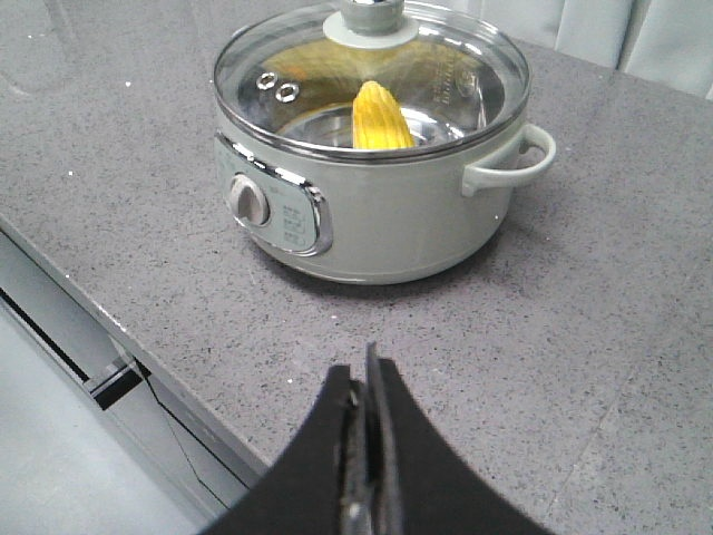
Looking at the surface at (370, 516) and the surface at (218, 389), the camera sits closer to the surface at (370, 516).
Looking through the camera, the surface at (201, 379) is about 38.7 centimetres away.
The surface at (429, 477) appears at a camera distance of 7.2 centimetres.
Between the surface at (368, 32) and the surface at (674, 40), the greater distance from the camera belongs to the surface at (674, 40).
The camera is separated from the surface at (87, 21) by 81.0 centimetres.
